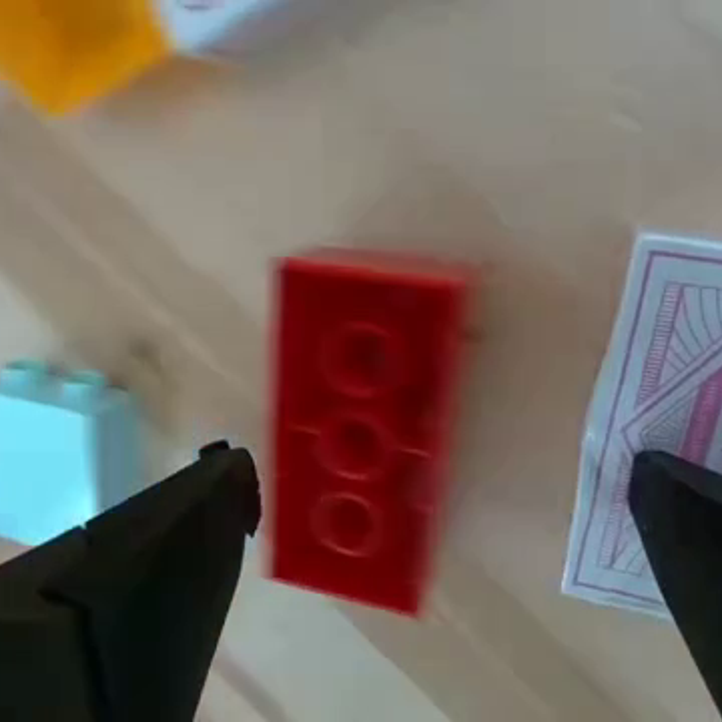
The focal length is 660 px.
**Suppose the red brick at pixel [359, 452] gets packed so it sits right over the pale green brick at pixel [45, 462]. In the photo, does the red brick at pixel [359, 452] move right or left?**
left

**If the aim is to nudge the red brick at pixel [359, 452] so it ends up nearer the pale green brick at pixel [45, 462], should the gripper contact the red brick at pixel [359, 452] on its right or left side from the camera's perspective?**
right

